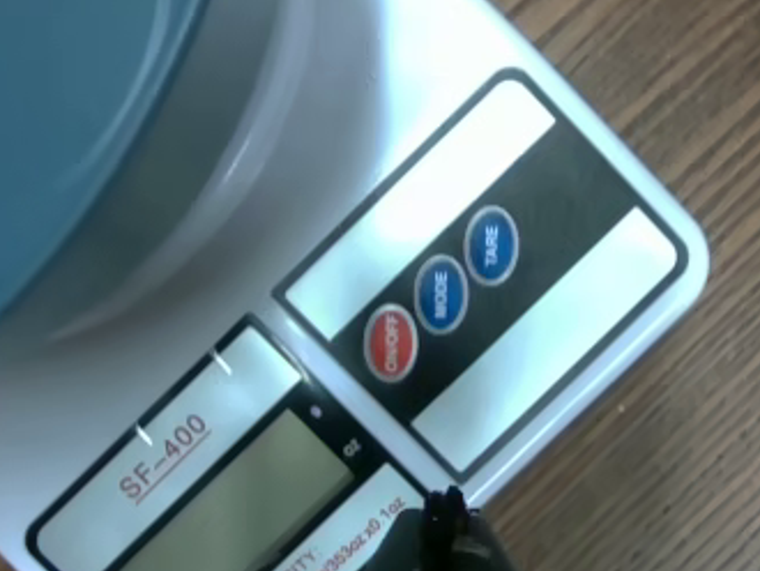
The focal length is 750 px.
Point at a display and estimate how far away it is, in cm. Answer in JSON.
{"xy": [231, 528], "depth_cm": 15.6}
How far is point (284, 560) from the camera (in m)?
0.156
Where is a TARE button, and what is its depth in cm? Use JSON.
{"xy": [441, 286], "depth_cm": 15.4}
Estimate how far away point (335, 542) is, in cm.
15.6
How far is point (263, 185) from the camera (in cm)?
15.2
